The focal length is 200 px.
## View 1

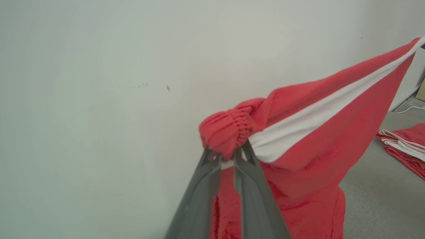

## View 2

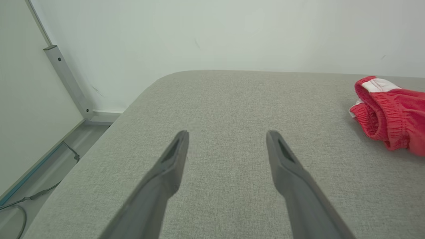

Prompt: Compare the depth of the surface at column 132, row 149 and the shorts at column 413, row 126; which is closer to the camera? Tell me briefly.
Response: the shorts at column 413, row 126

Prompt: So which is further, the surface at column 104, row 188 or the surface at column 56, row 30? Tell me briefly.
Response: Farther: the surface at column 56, row 30

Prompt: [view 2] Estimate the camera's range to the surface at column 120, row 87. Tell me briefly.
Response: That's 77.6 cm.

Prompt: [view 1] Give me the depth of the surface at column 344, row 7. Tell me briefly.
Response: Roughly 37.2 cm from the viewpoint.

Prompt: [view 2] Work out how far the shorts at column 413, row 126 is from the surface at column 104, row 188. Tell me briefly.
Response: Looks like 35.8 cm.

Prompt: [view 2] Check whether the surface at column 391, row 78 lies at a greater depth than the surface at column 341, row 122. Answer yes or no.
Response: Yes.

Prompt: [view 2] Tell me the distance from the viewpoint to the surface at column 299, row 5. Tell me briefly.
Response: That's 49.2 cm.

